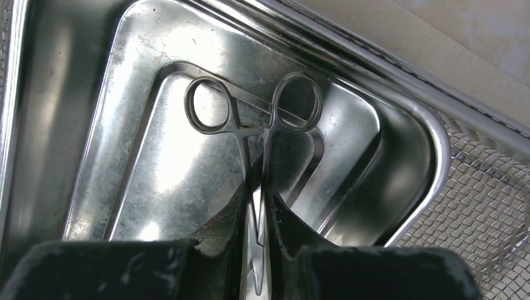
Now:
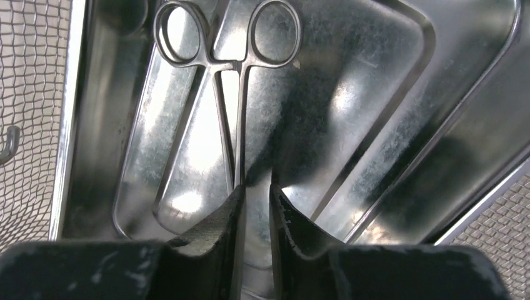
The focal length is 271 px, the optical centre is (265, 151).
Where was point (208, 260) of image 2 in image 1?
on the gripper
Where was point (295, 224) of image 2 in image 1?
on the gripper
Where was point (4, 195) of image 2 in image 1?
out of view
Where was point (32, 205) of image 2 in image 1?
out of view
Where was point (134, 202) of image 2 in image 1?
hidden
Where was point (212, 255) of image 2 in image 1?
on the gripper
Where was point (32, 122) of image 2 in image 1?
out of view
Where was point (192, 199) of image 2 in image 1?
hidden
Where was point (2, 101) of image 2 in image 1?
out of view
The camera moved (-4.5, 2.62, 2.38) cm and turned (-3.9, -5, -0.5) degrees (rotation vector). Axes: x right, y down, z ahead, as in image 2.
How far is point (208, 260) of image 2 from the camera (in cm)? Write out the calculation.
Match in image 1: it moves with the camera, so can't triangulate
Depth: about 5.9 cm
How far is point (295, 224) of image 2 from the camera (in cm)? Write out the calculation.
Match in image 1: it moves with the camera, so can't triangulate
Depth: about 9.0 cm
